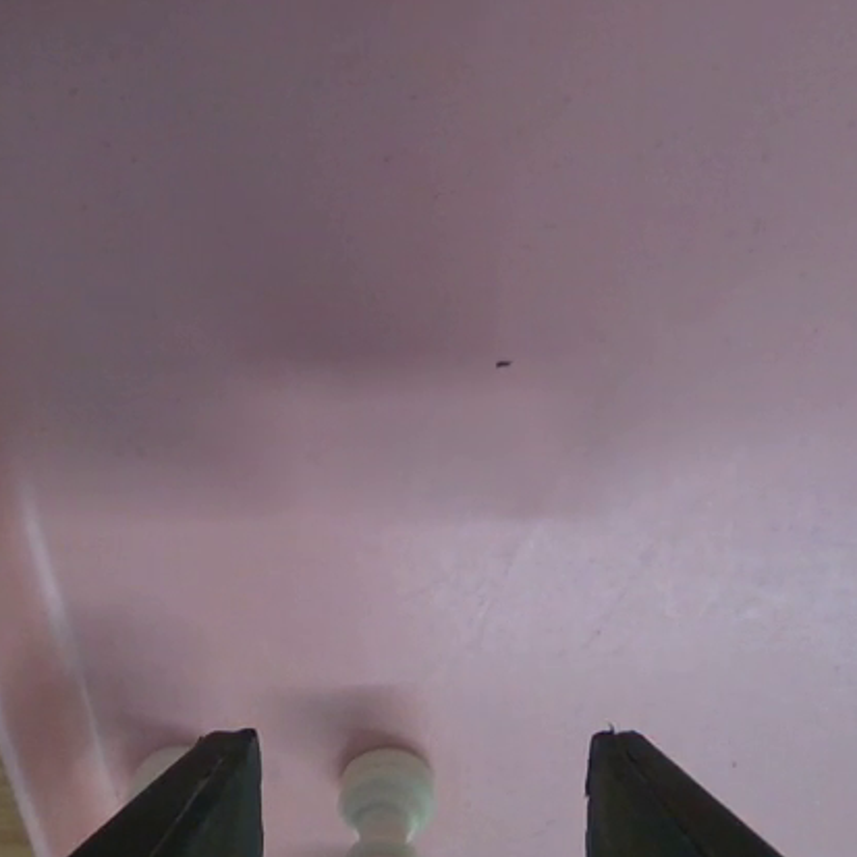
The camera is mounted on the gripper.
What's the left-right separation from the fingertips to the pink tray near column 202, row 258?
Left by 3.0 cm.

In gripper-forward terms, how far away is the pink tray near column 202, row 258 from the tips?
3.7 cm.

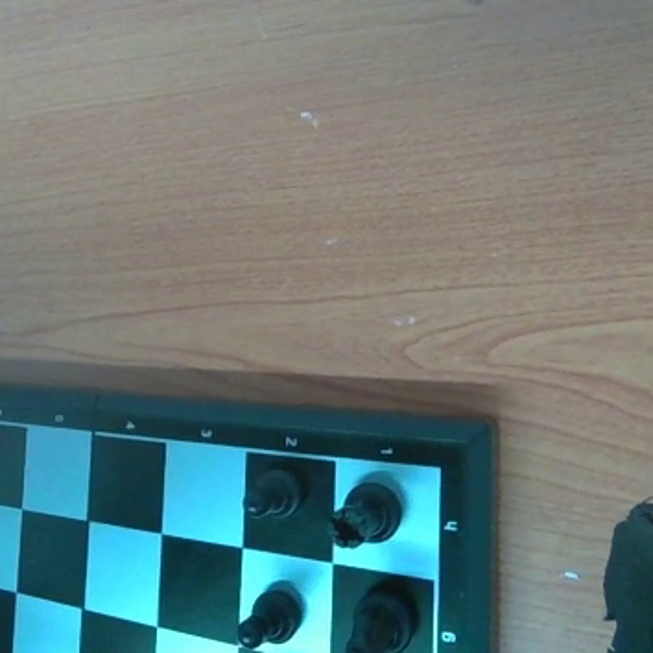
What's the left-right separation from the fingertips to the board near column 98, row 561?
Left by 6.3 cm.

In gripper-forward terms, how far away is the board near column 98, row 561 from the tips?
12.0 cm.

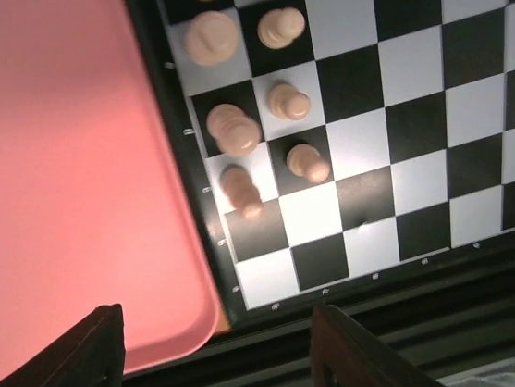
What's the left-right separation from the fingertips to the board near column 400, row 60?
Right by 9.0 cm.

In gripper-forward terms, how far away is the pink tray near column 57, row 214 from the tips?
10.5 cm.

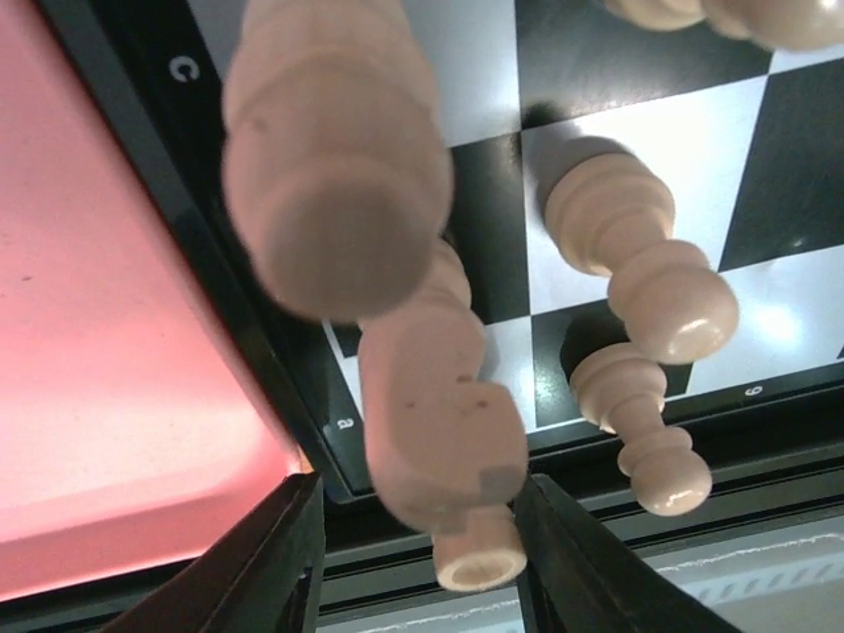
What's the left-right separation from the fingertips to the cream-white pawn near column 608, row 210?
Right by 2.3 cm.

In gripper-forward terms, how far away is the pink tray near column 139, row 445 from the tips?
1.8 cm.

